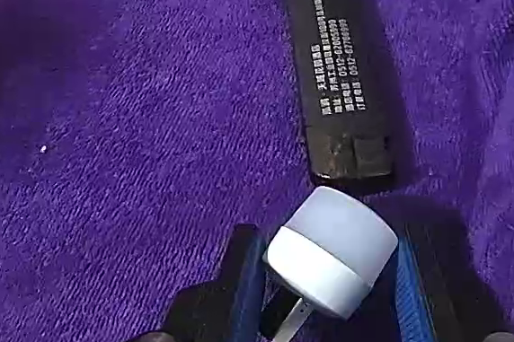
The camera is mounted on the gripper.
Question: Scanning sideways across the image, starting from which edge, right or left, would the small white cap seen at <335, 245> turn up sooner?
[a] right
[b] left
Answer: a

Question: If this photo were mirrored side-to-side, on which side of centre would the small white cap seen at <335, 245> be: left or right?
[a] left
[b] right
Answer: a

